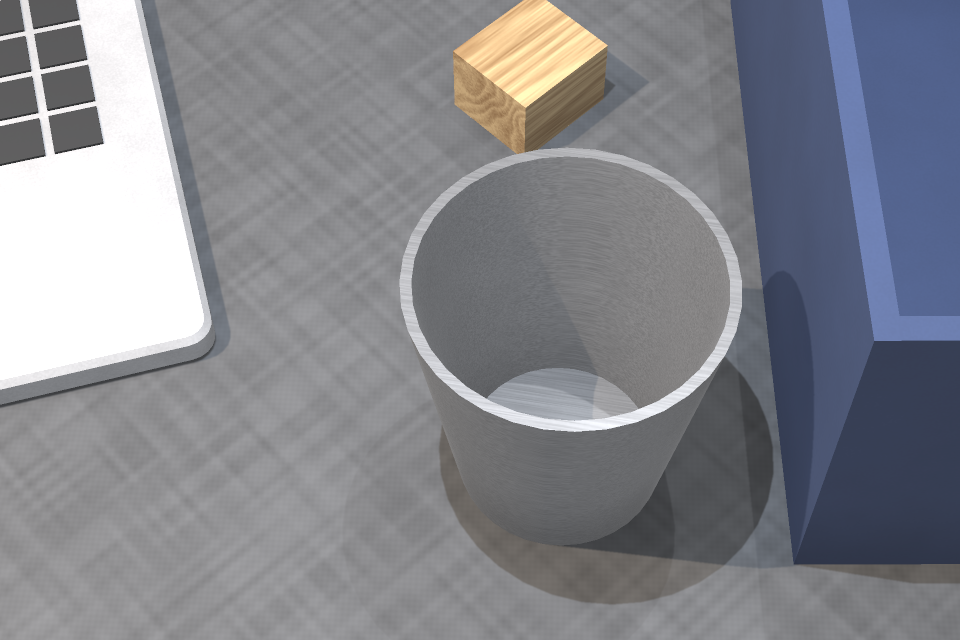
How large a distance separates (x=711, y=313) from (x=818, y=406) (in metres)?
0.038

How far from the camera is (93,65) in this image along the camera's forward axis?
1.839ft

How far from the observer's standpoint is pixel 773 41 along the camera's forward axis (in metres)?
0.501

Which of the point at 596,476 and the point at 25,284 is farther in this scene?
the point at 25,284

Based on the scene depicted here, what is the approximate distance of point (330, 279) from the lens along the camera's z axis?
52.6cm

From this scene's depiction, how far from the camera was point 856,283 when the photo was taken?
388mm

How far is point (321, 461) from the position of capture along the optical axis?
1.610 ft

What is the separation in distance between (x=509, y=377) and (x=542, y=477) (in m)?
0.080

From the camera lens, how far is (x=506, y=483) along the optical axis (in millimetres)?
438

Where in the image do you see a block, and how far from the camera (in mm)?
(529, 75), 537 mm

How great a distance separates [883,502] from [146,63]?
0.286 m

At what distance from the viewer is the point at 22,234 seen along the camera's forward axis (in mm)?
522

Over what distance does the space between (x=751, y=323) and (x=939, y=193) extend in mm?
81

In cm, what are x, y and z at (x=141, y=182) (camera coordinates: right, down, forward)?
(-10.9, -4.4, 53.3)

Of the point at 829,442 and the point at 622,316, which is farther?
the point at 622,316

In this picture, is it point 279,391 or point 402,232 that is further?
point 402,232

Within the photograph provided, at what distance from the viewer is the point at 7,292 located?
510 millimetres

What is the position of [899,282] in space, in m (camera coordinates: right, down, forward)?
(0.132, -0.012, 0.520)
